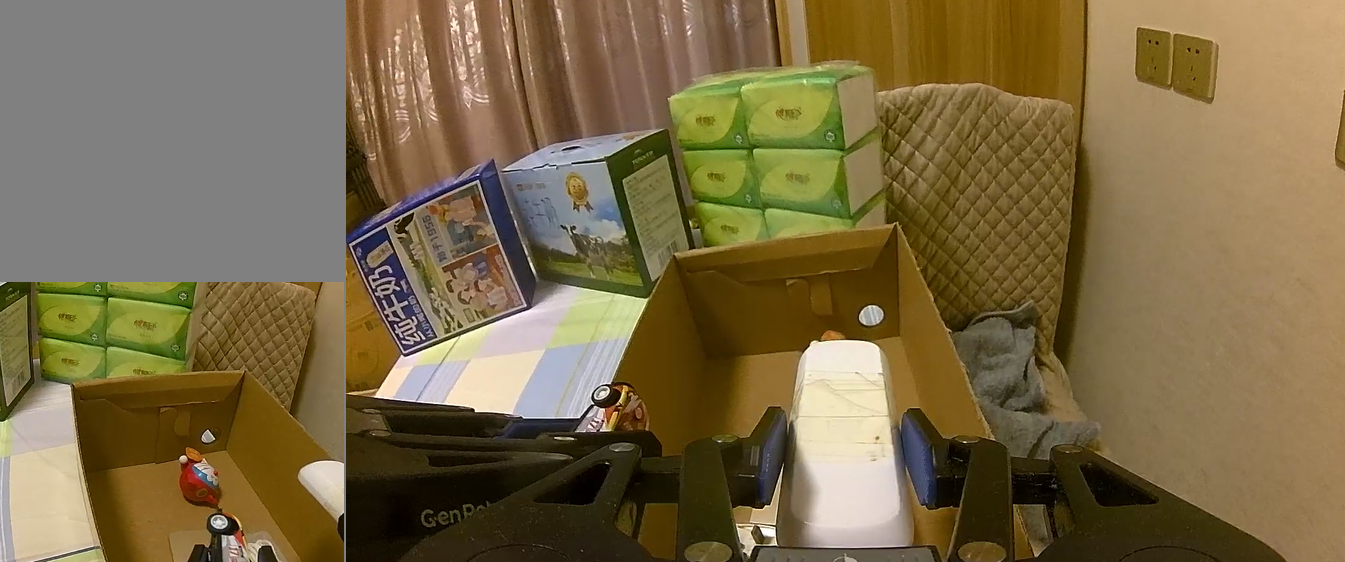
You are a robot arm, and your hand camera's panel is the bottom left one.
Next: the cardboard box seen at (x=281, y=423) or pixel (x=113, y=323), which is closer to the camera?
=> the cardboard box seen at (x=281, y=423)
Next: pixel (x=302, y=388) or pixel (x=239, y=490), which is closer to the camera?
=> pixel (x=239, y=490)
Next: pixel (x=312, y=344) or pixel (x=55, y=320), which is closer to the camera?
=> pixel (x=55, y=320)
Find the depth of pixel (x=164, y=376).
=> 15.3 inches
